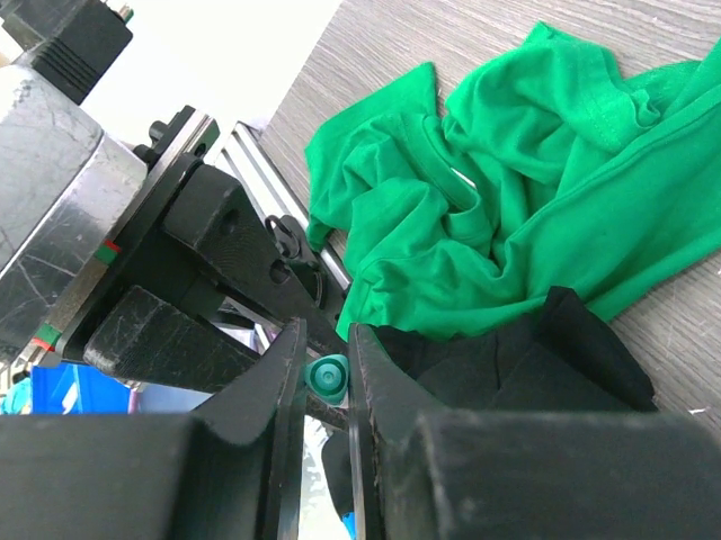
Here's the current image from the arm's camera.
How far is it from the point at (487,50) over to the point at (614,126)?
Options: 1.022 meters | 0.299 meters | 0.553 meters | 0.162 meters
0.162 meters
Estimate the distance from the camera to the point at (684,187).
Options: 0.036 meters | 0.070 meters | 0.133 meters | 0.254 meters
0.254 meters
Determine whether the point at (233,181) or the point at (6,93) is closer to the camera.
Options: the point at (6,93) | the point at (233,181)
the point at (6,93)
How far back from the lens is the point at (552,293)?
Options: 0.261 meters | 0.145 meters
0.261 meters
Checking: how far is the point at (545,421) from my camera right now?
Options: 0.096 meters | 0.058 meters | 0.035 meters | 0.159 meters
0.035 meters
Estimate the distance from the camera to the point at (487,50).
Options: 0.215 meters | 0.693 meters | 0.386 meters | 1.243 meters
0.386 meters
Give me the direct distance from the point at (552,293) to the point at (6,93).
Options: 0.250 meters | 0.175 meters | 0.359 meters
0.250 meters
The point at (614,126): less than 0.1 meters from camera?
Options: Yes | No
No
